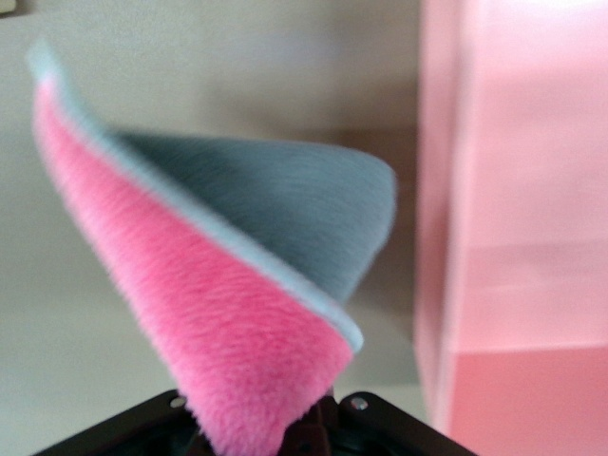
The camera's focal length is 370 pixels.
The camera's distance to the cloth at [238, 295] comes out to 110 mm.
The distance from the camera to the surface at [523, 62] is 221 mm.
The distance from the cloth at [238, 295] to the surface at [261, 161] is 68 mm.
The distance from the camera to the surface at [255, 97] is 235 mm.
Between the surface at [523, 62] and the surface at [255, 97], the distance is 166 mm.
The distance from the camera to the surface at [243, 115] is 240 mm.
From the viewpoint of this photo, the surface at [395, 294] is 299 mm away.
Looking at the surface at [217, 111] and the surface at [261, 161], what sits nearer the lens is the surface at [261, 161].
